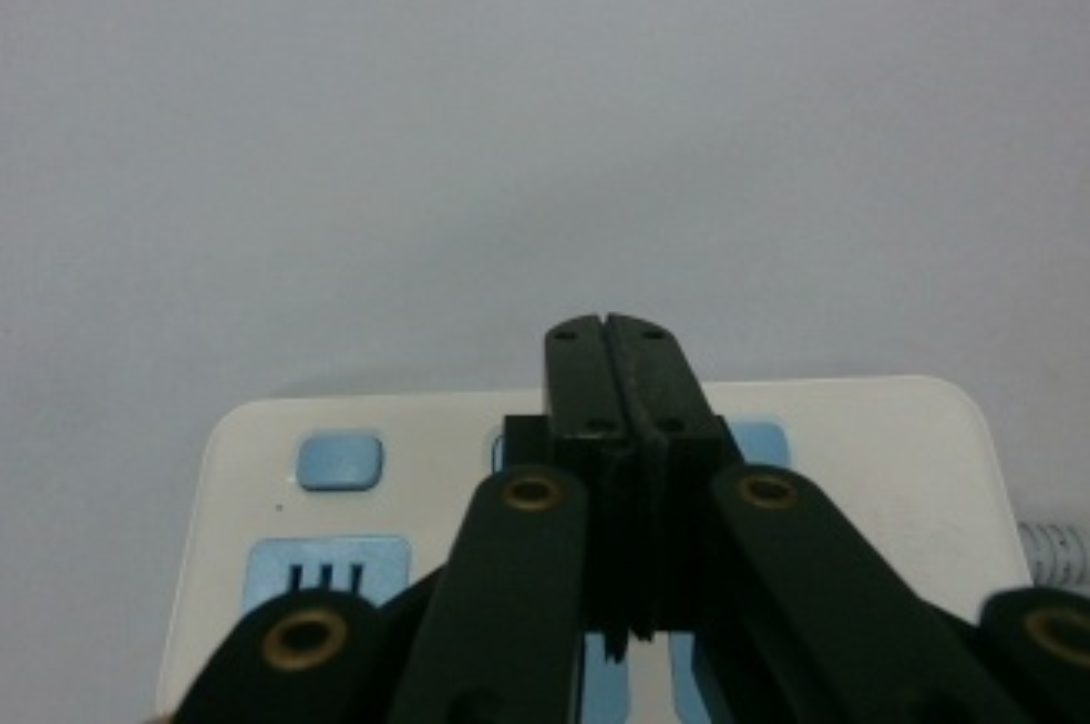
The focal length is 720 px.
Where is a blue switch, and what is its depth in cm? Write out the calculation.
Pixel: (340, 463)
Endpoints: (297, 459), (383, 459)
Span in pixels = 383 - 297 = 86 px
Real span ≈ 1.9 cm
Distance from the camera = focal length * real span / span in pixels = 720 * 1.9 / 86 = 15.9 cm
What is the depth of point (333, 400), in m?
0.163
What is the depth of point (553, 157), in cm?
22.5
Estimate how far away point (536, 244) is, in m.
0.211
